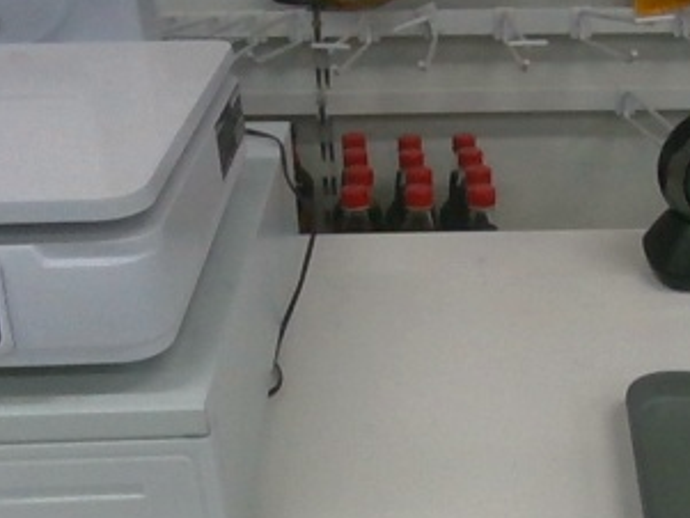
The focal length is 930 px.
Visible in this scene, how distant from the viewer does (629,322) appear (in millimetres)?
647

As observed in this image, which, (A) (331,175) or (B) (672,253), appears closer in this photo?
(B) (672,253)

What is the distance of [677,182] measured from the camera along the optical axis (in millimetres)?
672

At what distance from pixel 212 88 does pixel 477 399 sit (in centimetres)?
23.9

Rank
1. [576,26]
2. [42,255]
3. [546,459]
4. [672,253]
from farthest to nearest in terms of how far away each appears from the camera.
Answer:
[576,26]
[672,253]
[546,459]
[42,255]

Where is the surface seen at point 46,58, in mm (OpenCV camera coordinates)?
(-176, -118, 593)

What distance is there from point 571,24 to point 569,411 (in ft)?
2.388

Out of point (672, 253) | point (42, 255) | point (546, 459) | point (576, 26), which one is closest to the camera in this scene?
point (42, 255)

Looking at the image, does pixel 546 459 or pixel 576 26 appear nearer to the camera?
pixel 546 459

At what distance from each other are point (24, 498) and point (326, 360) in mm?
256

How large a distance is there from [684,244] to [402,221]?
37.1cm

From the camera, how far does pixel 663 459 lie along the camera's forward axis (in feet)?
1.604

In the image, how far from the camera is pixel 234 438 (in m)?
0.437

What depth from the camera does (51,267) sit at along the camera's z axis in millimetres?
368

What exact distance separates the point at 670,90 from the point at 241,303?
0.877 metres

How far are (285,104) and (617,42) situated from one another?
0.425 meters

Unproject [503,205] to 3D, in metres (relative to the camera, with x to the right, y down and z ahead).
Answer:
(0.217, -0.074, 1.262)

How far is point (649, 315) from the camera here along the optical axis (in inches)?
25.82

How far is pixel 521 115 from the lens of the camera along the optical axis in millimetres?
1212

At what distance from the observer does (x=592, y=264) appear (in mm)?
737

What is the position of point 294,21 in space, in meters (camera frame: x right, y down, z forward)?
(-0.057, -0.283, 1.162)

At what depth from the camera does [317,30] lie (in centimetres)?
116.5

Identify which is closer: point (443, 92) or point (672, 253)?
point (672, 253)
